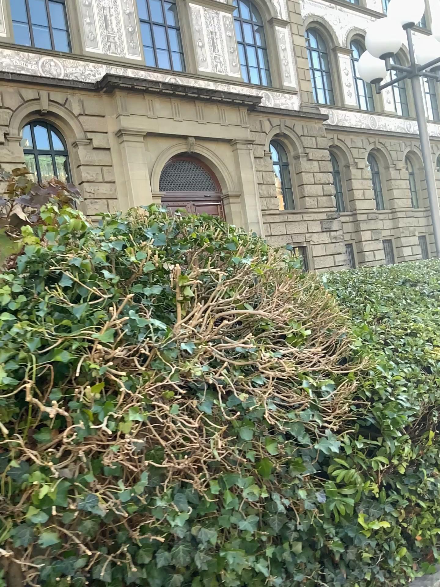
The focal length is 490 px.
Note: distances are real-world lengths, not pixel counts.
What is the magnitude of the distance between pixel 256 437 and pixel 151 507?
494 millimetres

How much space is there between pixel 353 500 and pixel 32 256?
5.83ft

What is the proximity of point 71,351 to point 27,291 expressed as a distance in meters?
0.42

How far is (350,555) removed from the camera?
2.16m

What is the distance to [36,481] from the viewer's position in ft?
4.97

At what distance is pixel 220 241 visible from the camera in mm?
2518

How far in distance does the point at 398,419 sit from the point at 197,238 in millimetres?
1386

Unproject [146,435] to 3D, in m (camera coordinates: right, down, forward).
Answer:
(-0.26, 0.54, 1.75)

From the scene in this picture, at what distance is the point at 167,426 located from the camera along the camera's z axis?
181cm

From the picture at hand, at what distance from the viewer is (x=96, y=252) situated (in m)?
2.05

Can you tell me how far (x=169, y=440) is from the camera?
69.6 inches

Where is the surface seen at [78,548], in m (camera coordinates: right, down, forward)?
(-0.41, 0.75, 1.40)

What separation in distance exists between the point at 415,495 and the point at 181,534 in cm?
141

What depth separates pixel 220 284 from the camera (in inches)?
85.7

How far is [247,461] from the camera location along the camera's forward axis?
191 cm

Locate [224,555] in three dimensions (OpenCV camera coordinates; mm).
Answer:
(21, 980, 1780)

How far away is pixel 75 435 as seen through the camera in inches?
65.6

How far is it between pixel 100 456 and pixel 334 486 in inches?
45.3
